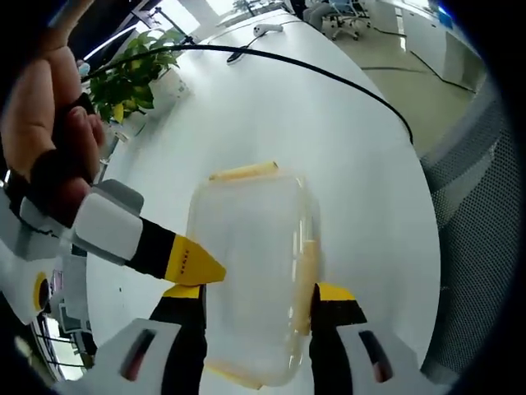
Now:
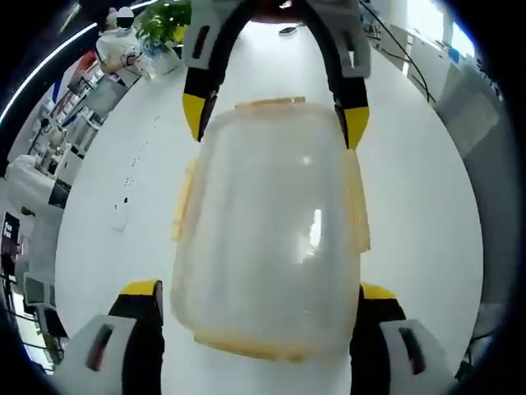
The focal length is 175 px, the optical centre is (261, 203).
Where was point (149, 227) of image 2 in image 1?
[135, 313]
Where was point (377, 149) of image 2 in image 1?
[258, 300]
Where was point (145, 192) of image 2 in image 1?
[128, 287]
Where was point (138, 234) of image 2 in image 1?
[131, 314]
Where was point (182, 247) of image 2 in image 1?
hidden
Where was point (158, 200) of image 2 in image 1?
[135, 297]
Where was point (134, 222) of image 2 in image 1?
[128, 305]
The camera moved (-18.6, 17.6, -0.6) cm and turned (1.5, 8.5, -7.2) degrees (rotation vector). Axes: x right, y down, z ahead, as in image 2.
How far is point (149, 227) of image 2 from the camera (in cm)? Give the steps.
In image 1: (135, 313)
Lens distortion: too large to triangulate
Depth by eye ≈ 20.5 cm
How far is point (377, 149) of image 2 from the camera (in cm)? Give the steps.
In image 1: (258, 300)
Lens distortion: too large to triangulate
Depth by eye ≈ 17.2 cm
